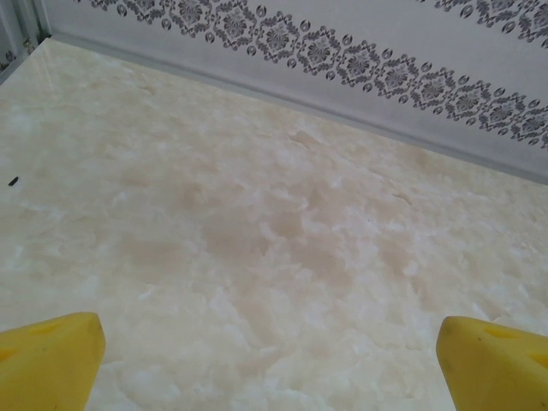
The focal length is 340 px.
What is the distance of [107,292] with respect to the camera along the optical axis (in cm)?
28.9

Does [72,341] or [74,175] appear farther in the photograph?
[74,175]

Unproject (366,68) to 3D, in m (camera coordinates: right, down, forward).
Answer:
(0.140, -0.200, 0.481)

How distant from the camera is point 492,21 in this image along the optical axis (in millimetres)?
426

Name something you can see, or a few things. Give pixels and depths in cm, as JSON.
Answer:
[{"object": "patterned wall", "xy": [342, 51], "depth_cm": 46.5}]

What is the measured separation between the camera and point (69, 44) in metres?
0.445

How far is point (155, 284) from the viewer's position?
0.994ft

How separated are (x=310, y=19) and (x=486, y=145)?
1.221ft

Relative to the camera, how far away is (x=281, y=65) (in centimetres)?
48.6

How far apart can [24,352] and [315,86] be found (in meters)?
0.502

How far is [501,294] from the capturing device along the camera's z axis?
0.404 metres

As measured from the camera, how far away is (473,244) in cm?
43.8

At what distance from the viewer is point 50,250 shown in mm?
294

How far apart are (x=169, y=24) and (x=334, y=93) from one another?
253 millimetres

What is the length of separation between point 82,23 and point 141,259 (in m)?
0.358

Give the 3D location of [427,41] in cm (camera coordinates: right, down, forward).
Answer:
(21.3, -22.4, 44.7)

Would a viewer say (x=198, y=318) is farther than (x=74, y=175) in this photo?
No

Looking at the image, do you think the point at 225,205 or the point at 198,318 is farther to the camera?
the point at 225,205
